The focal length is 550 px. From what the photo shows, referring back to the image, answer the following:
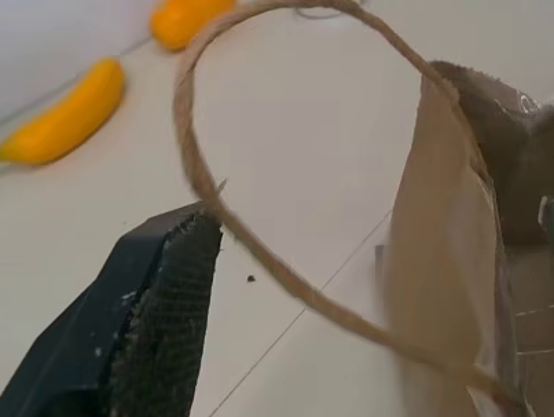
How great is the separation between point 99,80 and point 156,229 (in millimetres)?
478

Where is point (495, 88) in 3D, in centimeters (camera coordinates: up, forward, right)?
(3.9, 17.2, 7.2)

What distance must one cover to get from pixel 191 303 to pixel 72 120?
44.1cm

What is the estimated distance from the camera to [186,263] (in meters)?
0.085

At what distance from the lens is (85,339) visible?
0.065m

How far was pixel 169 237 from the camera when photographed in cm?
8.1

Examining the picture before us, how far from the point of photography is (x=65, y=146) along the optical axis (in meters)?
0.485

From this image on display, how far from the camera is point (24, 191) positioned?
466 mm

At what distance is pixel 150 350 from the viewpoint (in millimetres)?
71

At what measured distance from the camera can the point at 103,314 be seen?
0.068 meters

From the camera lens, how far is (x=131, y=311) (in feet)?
0.222

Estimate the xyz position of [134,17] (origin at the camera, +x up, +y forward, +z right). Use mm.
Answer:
(213, 612, -158)

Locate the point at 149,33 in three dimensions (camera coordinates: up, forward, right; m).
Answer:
(0.201, 0.632, -0.145)

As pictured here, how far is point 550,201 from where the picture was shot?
0.324 feet
